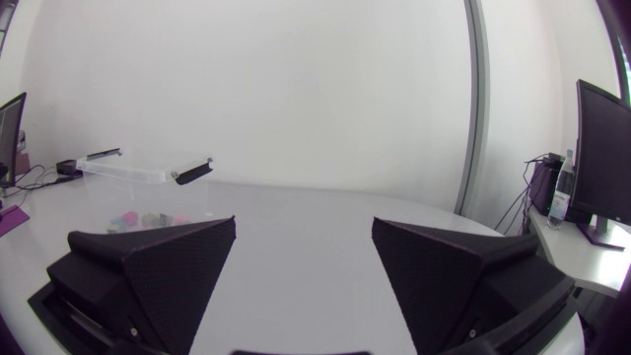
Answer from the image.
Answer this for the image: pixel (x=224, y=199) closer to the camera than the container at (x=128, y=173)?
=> no
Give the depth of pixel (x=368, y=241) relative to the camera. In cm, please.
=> 46.5 cm
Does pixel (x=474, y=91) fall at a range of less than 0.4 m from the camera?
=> no
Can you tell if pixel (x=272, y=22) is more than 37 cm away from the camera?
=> yes
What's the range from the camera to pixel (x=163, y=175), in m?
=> 0.258 m
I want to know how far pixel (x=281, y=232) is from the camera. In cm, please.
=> 48.7 cm
